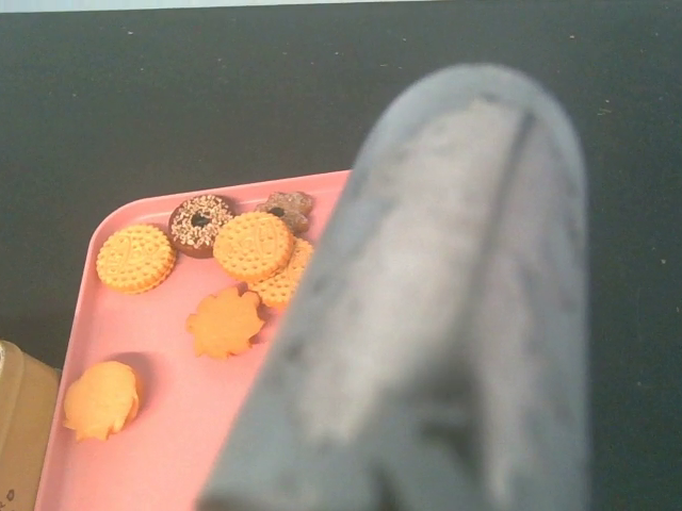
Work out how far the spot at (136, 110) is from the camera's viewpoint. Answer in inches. 15.6 in
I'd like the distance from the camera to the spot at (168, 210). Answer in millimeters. 325 mm
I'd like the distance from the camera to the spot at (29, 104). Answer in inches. 16.2 in
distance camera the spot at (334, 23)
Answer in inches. 17.6 in
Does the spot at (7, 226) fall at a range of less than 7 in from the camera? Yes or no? No
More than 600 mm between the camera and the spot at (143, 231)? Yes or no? No
